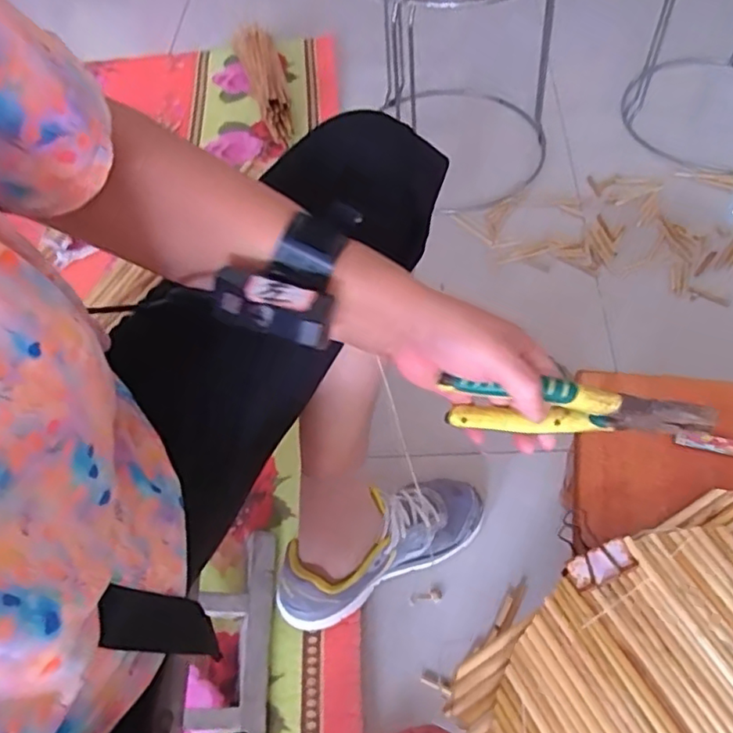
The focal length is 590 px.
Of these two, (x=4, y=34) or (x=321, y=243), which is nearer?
(x=4, y=34)

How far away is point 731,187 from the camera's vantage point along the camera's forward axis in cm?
102.3

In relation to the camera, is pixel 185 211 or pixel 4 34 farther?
pixel 185 211

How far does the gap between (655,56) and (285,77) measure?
0.831 metres

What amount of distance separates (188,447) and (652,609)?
0.391 metres

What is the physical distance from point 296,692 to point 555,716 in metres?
0.334

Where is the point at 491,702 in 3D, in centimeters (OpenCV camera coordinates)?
(8.6, 22.9, 38.0)

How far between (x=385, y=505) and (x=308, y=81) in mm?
1037

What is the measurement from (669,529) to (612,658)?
110 mm

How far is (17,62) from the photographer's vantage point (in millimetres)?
269

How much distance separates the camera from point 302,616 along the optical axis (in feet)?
2.060

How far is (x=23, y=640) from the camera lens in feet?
0.766

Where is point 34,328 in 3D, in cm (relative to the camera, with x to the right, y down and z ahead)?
(-13.2, -1.4, 26.2)

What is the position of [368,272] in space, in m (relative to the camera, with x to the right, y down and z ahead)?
(0.004, -0.059, 0.392)

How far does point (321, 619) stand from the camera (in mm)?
631

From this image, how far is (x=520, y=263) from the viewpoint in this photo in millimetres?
968

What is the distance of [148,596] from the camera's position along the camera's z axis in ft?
1.116

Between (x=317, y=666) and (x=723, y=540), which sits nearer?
(x=723, y=540)

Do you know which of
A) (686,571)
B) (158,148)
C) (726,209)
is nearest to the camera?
(158,148)

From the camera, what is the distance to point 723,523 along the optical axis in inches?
16.84

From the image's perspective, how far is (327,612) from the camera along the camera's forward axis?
625 millimetres

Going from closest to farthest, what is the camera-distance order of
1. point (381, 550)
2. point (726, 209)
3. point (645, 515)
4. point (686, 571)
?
point (686, 571), point (645, 515), point (381, 550), point (726, 209)

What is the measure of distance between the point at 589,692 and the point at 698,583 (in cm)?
11.6
